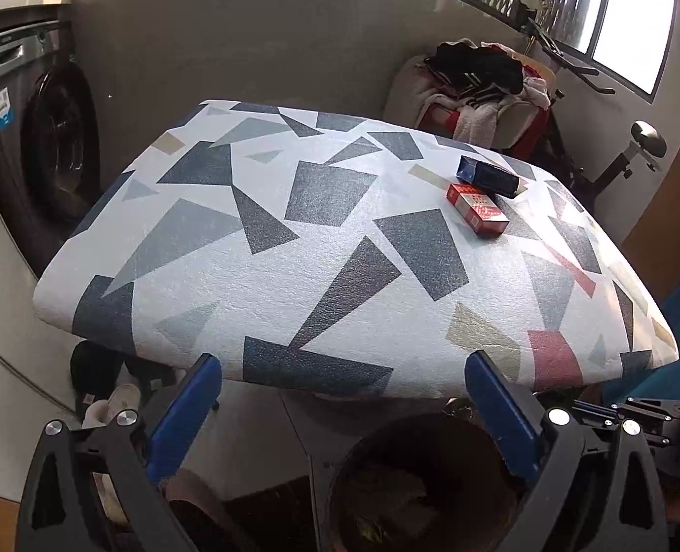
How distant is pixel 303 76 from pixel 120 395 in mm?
1276

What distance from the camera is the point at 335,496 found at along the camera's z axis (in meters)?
0.283

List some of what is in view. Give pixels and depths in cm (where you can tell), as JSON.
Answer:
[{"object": "red box", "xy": [477, 208], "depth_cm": 37.9}, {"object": "brown round bin", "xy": [421, 496], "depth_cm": 41.3}, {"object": "dark blue box", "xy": [488, 176], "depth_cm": 41.3}, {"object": "exercise bike", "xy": [628, 151]}, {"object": "washing machine", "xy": [42, 136]}, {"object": "patterned table", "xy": [293, 245], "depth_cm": 30.8}]

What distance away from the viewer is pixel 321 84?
1.107 m

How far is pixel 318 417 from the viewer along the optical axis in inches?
25.33

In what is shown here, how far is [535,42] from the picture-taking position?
1.132 meters

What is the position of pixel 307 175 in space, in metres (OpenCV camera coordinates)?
(-0.046, -0.139, 0.406)

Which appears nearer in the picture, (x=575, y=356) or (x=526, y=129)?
(x=575, y=356)

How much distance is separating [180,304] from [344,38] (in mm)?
1241

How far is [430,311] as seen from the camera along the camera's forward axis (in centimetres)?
27.8

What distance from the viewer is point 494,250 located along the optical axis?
1.178 ft

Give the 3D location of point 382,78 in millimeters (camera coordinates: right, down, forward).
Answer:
(193, -902, 1172)

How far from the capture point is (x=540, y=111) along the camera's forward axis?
0.930 metres

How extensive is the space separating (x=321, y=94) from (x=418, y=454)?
1.311m

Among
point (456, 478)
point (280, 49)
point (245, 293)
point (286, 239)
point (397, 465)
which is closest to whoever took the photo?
point (245, 293)

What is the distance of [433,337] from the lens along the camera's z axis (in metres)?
0.260

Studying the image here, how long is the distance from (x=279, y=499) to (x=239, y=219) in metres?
0.572

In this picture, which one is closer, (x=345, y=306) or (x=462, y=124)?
(x=345, y=306)
